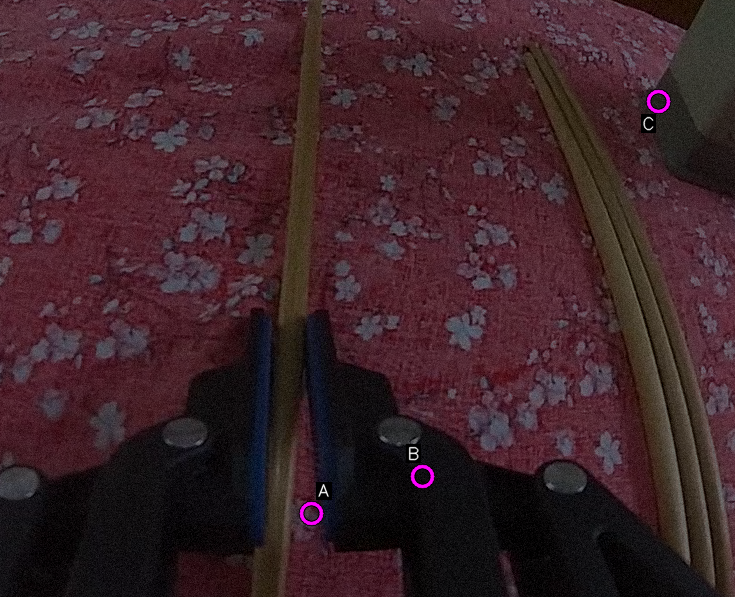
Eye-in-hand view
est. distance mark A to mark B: 4.7 centimetres
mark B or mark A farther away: mark A
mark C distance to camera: 21.0 centimetres
